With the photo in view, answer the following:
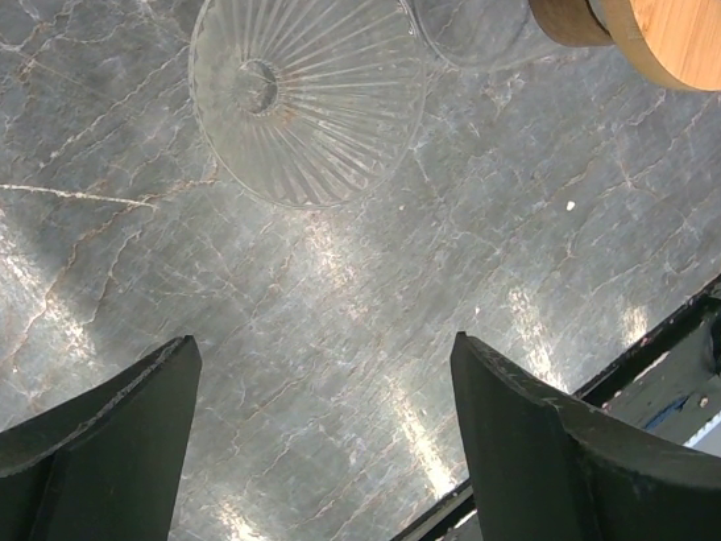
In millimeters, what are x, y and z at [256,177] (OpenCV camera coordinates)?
(-54, -48, 290)

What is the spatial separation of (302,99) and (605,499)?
25.8 cm

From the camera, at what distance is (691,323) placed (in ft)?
1.680

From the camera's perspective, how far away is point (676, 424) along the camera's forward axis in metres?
0.533

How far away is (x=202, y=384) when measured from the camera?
308 mm

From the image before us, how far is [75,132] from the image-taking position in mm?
247

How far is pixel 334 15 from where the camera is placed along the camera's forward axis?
28.7 cm

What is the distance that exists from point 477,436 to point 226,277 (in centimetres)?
20.3

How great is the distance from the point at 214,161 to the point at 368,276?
0.371 feet

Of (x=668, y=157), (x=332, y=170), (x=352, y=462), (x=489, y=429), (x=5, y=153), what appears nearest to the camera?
(x=489, y=429)

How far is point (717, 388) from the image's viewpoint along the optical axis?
0.548 meters

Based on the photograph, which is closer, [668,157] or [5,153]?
[5,153]

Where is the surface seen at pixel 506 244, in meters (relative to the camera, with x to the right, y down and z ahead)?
(0.096, -0.017, 0.383)

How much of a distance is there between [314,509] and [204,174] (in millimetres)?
228

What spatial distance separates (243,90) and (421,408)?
0.235 meters

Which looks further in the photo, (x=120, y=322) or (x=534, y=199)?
(x=534, y=199)

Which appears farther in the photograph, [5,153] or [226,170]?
[226,170]

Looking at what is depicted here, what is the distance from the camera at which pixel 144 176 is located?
0.871 ft

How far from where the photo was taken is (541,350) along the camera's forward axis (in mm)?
428

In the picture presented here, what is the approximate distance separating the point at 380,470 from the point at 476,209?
0.609ft

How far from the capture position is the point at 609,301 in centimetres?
44.9

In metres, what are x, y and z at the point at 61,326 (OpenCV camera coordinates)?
(-0.144, 0.027, 0.265)

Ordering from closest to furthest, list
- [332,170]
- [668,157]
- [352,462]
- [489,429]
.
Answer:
[489,429] < [332,170] < [352,462] < [668,157]
